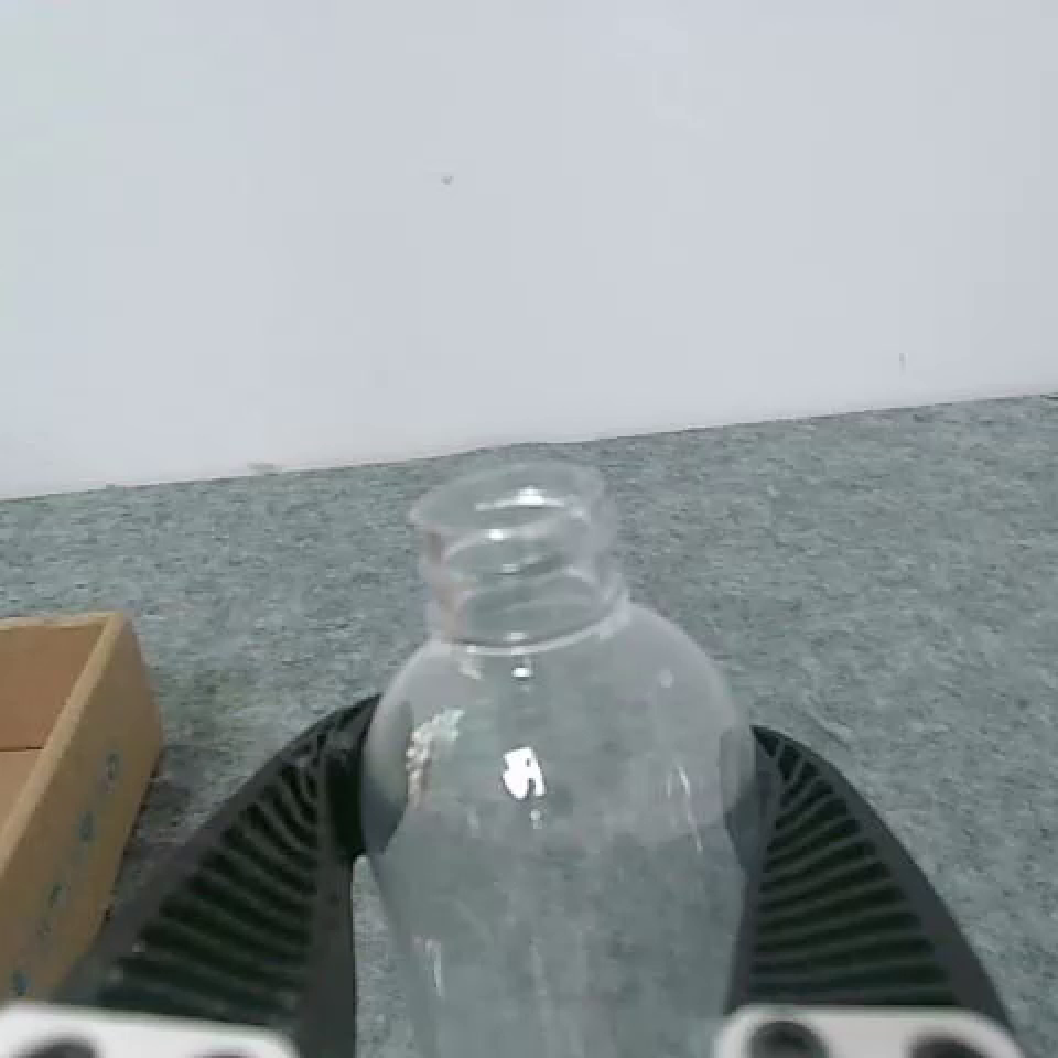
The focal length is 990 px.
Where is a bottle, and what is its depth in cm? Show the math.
Pixel: (558, 783)
Endpoints: (362, 760), (752, 760)
Span in pixels = 752 - 362 = 390 px
Physical span ≈ 4.5 cm
Depth = focal length · physical span / span in pixels = 990 · 4.5 / 390 = 11.4 cm
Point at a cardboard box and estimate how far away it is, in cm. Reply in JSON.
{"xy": [1, 739], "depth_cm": 32.2}
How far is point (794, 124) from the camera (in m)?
0.447
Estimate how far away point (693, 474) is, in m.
0.474
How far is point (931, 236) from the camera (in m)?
0.486
